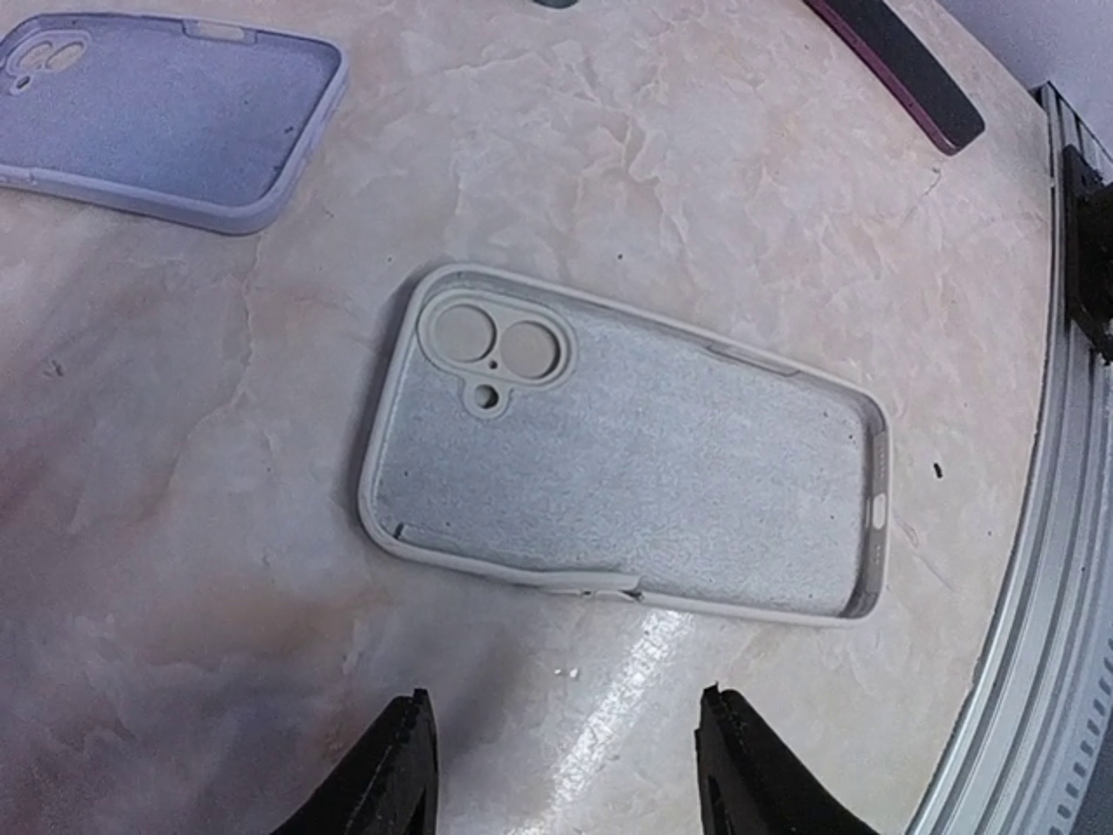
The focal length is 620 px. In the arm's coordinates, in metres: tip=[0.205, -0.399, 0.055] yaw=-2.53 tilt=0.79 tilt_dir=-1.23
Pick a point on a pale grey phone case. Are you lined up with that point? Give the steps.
Pale grey phone case: at (626, 461)
Spot straight below the gripper: (511, 686)
Error right in the picture ≈ 0.031 m
Error up in the picture ≈ 0.058 m
Picture right, in the arm's axes = (cos(yaw), sin(yaw)) = (cos(-2.53), sin(-2.53)) = (-0.819, -0.574)
Picture up, in the arm's axes = (-sin(yaw), cos(yaw)) = (0.574, -0.819)
Move = error right × picture right + error up × picture up = 0.031 × (-0.819, -0.574) + 0.058 × (0.574, -0.819) = (0.008, -0.065) m
New position = tip + move = (0.205, -0.399) + (0.008, -0.065) = (0.213, -0.464) m
Length of the move = √(0.008² + (-0.065)²) = 0.065 m
Lined up (within 0.02 m)? 0.065 ≥ 0.02, so no
